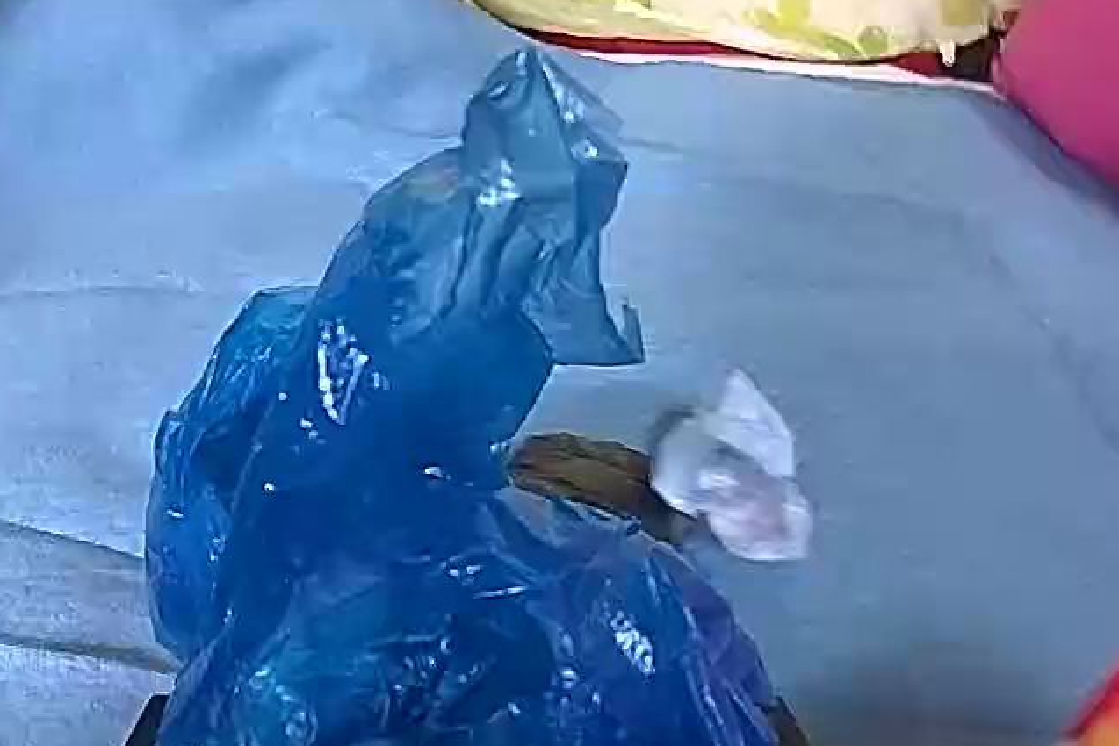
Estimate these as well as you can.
To tow the tissue toward the nearer side edge of the picture, do you pull it left?
no
Because of the tissue, which side of the frame is the safe lane, left or right?
left
